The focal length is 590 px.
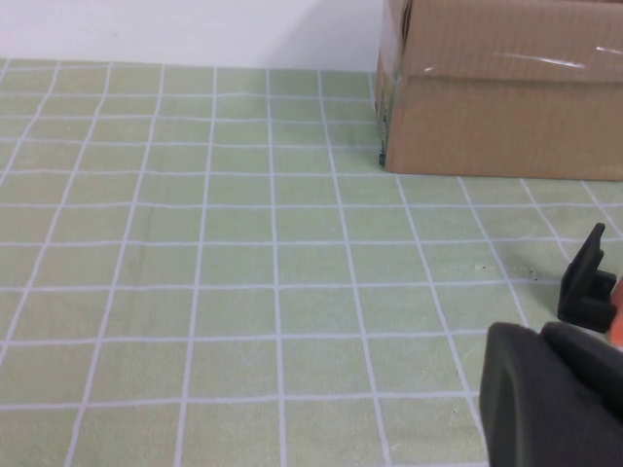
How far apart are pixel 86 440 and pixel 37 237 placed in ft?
0.515

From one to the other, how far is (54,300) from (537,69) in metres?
0.337

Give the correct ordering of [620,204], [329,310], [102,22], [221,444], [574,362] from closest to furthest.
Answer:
[574,362], [221,444], [329,310], [620,204], [102,22]

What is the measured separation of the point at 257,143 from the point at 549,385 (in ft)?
1.367

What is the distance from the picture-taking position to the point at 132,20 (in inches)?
21.36

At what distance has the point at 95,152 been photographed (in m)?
0.460

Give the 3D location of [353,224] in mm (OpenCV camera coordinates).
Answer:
(32, -16, 413)

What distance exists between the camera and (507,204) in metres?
0.436

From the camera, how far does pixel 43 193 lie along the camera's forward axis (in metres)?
0.420

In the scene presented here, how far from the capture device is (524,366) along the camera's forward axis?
9.1 cm

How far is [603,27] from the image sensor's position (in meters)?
0.370

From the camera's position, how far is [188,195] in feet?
1.402

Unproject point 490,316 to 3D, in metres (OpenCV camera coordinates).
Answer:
(0.109, 0.042, 0.355)

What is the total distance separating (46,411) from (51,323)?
0.057 m

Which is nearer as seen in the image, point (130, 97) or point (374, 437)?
point (374, 437)

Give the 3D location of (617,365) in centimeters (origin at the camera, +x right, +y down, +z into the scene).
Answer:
(4.7, 1.8, 9.1)

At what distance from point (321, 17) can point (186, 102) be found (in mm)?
148

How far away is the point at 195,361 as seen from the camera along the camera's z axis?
1.055ft

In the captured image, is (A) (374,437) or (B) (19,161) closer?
(A) (374,437)

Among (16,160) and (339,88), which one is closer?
(16,160)

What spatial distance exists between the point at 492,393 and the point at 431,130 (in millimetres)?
340

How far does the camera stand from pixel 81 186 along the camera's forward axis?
42.8 cm

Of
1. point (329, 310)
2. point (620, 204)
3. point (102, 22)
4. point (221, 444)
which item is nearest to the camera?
point (221, 444)
